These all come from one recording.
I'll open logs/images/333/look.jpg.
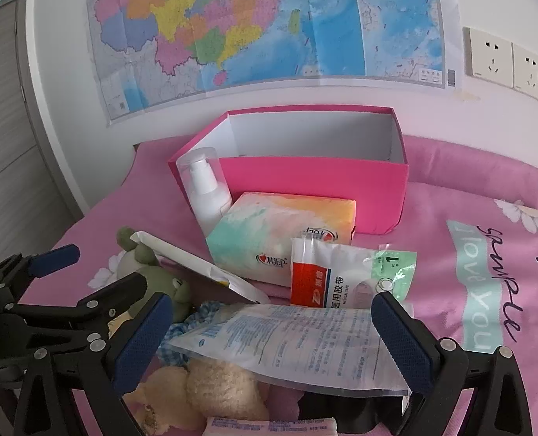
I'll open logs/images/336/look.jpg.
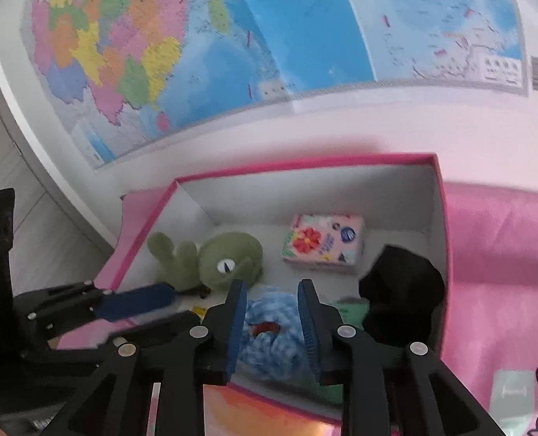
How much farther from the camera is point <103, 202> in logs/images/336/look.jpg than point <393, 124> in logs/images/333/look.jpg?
0.547 meters.

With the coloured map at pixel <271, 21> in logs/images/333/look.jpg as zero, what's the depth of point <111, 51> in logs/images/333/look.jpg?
0.151 meters.

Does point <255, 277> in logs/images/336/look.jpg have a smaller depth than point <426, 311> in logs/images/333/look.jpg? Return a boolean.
False

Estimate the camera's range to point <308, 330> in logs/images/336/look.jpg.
0.092 meters.

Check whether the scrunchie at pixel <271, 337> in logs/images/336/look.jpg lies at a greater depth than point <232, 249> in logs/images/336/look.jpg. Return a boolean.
False

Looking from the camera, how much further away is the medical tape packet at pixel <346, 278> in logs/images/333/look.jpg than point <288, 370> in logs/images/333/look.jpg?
0.061 meters.

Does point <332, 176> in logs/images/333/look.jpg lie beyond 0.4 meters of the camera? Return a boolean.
False

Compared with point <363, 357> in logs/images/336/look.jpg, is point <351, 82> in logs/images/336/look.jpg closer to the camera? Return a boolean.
False

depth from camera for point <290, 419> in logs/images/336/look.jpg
0.109 meters.

